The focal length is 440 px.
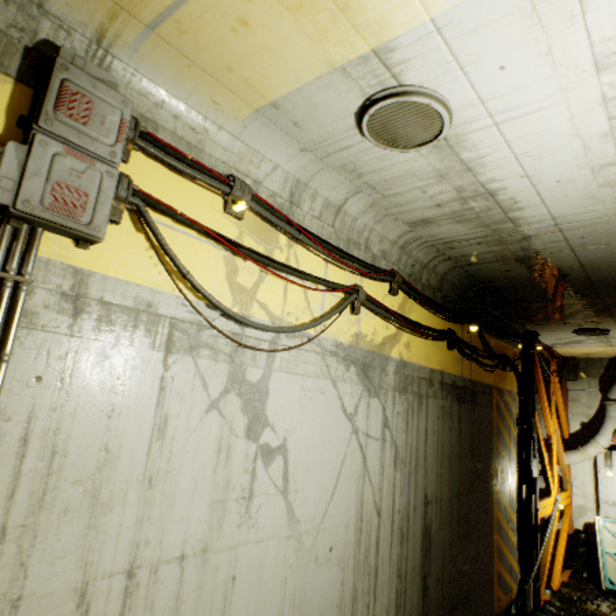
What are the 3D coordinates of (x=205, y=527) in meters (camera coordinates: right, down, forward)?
(-0.85, 1.86, 3.79)

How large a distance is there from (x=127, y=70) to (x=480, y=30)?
2643 millimetres

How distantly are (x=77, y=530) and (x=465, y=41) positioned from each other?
4301mm

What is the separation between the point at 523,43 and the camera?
295cm

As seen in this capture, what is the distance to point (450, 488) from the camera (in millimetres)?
7390

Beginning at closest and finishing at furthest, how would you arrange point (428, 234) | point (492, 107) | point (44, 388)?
point (44, 388) < point (492, 107) < point (428, 234)

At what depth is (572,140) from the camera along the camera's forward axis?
12.7 feet

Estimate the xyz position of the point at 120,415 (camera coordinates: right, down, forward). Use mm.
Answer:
(-1367, 792, 3327)

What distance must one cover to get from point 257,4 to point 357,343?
12.5ft

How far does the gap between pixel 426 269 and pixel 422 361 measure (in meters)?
1.52

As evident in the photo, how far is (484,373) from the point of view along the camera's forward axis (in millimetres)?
9042

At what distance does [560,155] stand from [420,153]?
1358 mm

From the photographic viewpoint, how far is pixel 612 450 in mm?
14096

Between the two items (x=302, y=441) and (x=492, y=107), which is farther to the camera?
(x=302, y=441)

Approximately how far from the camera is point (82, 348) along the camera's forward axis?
3161 mm

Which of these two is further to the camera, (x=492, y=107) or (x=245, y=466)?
(x=245, y=466)

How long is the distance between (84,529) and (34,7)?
352 cm

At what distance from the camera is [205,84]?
3732 millimetres

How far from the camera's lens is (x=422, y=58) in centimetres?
319

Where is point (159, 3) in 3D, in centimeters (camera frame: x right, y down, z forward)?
(-102, -210, 304)

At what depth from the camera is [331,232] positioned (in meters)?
5.41

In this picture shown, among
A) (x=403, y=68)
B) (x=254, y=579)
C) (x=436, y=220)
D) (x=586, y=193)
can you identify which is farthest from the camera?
(x=436, y=220)

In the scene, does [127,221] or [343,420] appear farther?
[343,420]
